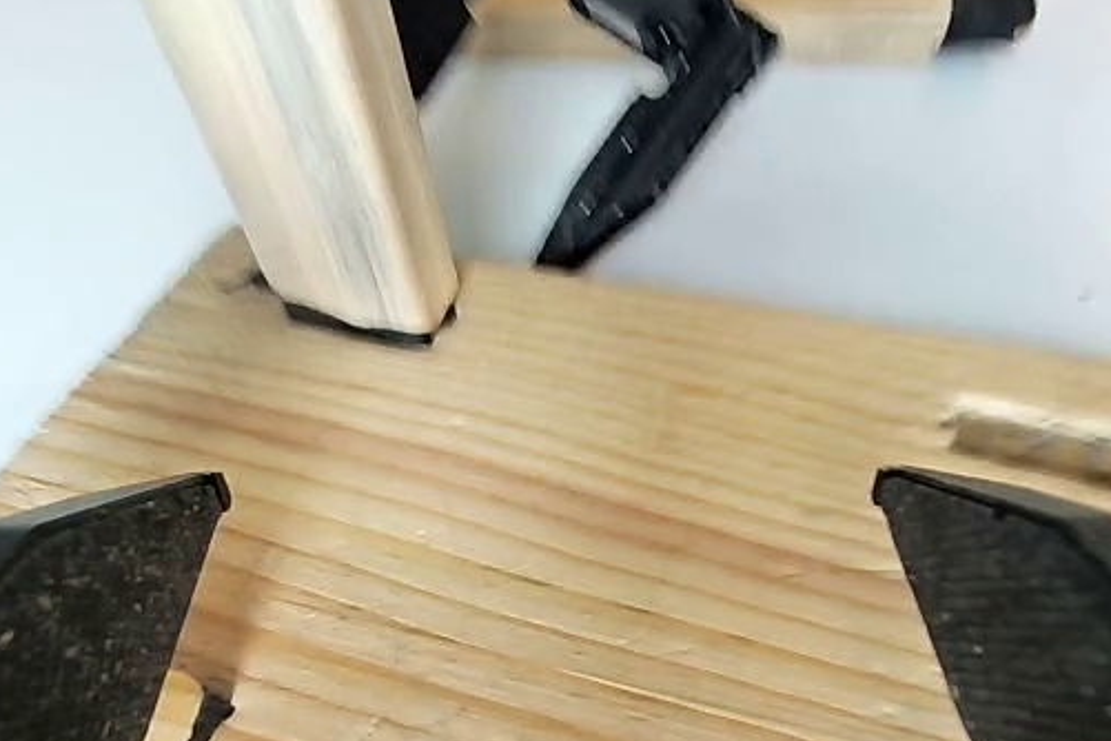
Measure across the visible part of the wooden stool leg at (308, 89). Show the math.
Real span ≈ 3.6 cm
Opposite edges: (198, 117), (402, 66)
Span in the image = √((402 − 198)² + (117 − 66)²) = 210 px
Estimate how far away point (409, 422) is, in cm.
13.3
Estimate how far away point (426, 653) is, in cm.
10.6
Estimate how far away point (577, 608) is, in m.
0.109
